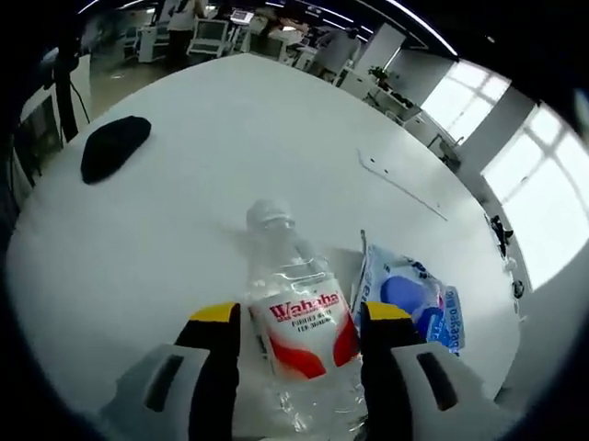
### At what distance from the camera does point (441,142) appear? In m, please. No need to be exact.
2.18

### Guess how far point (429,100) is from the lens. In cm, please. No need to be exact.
303

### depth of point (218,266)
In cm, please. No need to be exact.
13

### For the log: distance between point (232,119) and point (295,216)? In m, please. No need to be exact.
0.18

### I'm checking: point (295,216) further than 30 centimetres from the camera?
nope

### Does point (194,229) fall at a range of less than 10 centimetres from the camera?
nope

